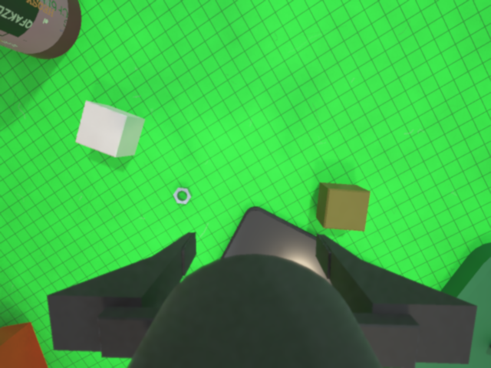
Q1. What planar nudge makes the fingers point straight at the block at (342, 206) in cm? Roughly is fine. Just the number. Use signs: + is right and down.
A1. [6, -1]

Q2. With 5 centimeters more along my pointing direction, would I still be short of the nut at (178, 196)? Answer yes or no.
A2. yes

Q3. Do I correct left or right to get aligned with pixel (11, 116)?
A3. left

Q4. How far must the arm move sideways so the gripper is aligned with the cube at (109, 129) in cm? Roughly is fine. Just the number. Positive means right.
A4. -10

